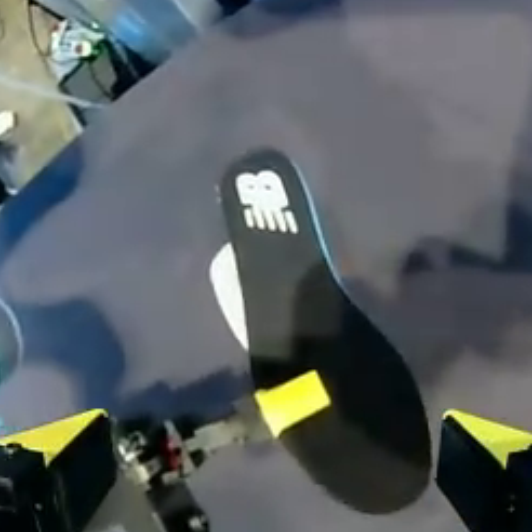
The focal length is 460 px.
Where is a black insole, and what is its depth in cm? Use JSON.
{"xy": [364, 450], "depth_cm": 25.1}
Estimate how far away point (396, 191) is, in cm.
49.3
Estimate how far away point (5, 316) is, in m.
0.365
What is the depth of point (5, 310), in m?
0.371
